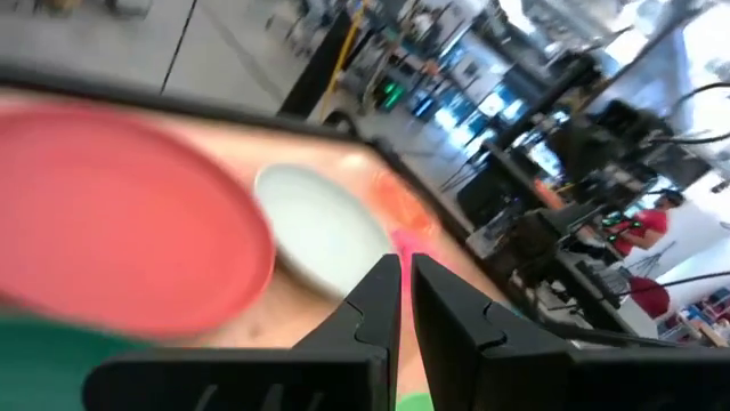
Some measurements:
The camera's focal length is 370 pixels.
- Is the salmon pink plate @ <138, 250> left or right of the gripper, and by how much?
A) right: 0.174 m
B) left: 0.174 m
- B
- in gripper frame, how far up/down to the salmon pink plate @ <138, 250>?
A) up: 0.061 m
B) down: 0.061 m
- B
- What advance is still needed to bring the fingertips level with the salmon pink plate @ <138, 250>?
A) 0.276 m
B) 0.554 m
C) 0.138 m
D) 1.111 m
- C
